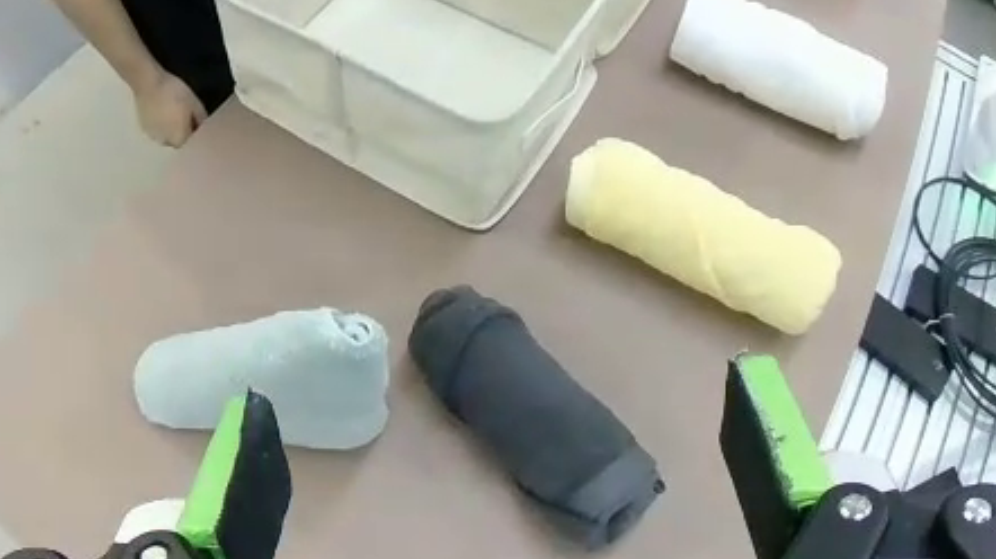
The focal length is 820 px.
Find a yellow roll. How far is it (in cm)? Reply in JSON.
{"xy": [767, 267], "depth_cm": 56.6}
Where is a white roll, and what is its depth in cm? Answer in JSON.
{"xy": [762, 52], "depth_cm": 69.4}
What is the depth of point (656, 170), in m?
0.613
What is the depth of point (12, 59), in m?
1.961
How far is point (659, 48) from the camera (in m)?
0.782
